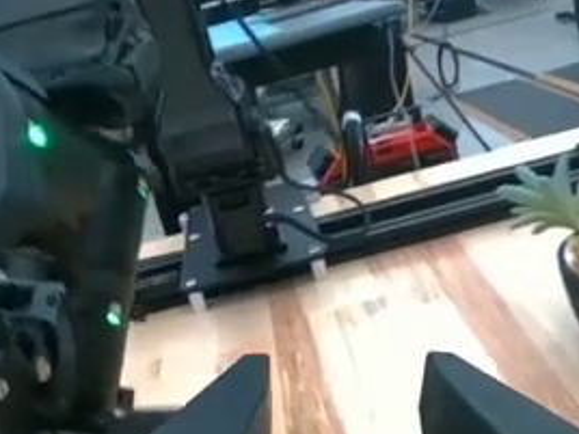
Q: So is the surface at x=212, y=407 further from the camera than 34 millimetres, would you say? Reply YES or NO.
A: YES.
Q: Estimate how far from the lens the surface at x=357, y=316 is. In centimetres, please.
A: 52.2
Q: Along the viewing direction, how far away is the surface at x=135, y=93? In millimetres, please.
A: 298
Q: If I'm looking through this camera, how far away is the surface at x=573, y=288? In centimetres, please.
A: 39.2
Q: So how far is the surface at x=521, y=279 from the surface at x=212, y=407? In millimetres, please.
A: 464
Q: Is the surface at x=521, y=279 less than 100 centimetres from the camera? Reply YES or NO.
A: YES.
